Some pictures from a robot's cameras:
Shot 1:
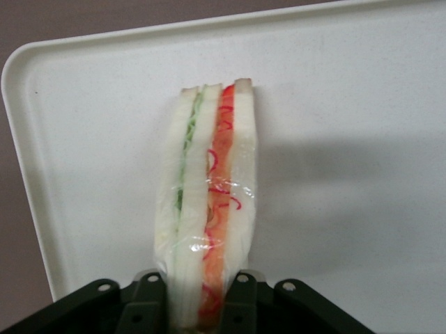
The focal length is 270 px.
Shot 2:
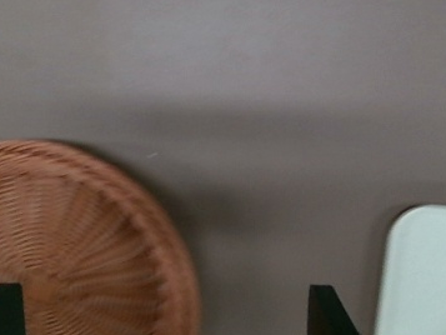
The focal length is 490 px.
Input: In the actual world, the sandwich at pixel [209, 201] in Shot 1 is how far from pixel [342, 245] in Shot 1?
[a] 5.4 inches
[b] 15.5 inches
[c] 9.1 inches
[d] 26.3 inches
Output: a
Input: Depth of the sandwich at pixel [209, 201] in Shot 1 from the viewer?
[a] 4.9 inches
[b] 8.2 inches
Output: a
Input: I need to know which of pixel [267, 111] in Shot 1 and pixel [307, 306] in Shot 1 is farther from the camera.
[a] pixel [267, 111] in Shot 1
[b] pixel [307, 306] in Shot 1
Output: a
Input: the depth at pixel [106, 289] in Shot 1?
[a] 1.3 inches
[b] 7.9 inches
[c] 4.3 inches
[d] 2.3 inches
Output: c
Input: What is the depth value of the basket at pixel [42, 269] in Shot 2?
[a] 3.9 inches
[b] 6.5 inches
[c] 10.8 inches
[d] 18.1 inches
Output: d
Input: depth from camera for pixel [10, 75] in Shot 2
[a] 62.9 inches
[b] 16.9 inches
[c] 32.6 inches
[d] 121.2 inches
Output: b
